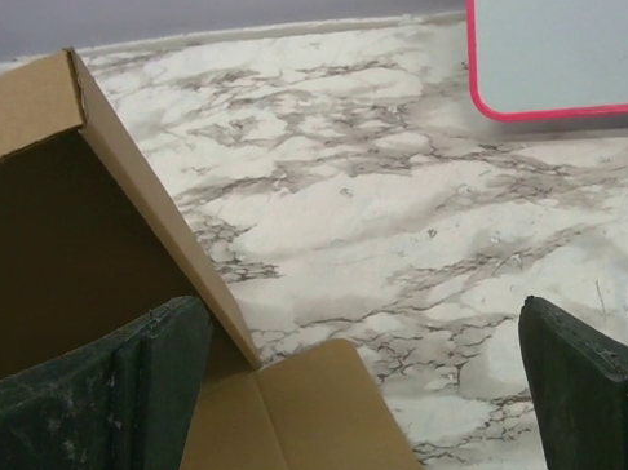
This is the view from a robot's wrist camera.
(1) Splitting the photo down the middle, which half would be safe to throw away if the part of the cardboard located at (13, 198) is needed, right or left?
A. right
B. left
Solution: A. right
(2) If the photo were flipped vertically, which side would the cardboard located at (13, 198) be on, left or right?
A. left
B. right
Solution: A. left
